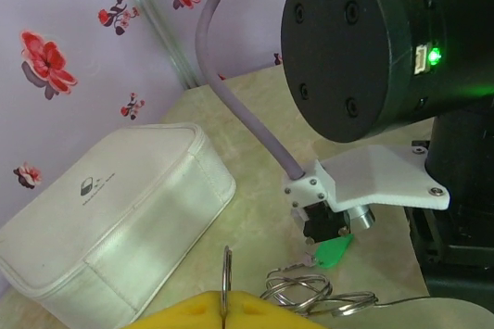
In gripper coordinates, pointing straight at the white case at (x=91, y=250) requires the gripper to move down.
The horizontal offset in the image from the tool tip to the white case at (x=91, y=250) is 123 millimeters left.
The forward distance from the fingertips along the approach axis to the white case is 187 millimeters.
